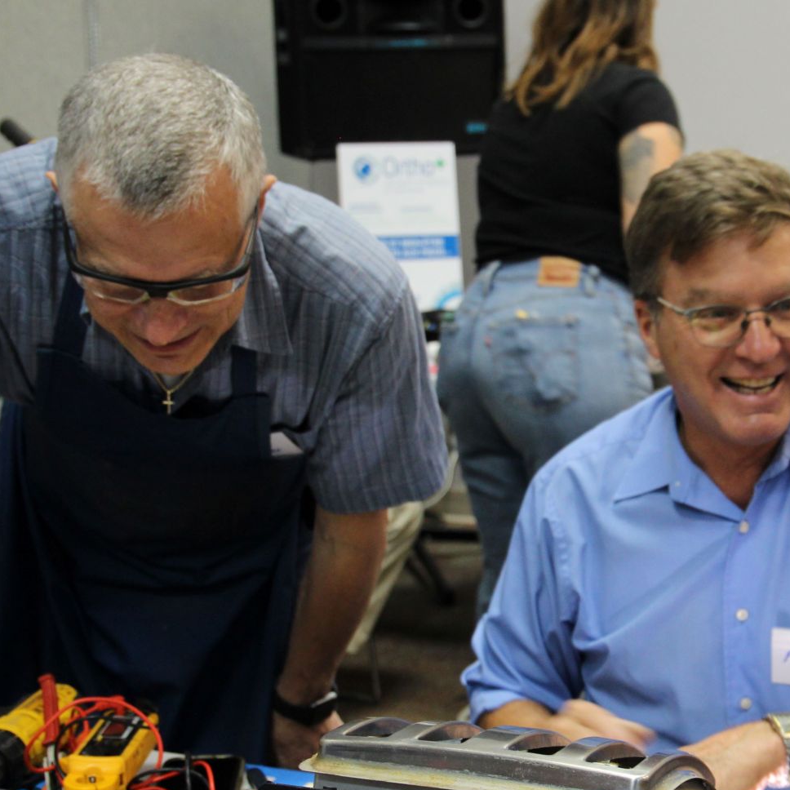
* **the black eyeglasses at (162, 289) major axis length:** 0.15 m.
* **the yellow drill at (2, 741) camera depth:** 1.66 m.
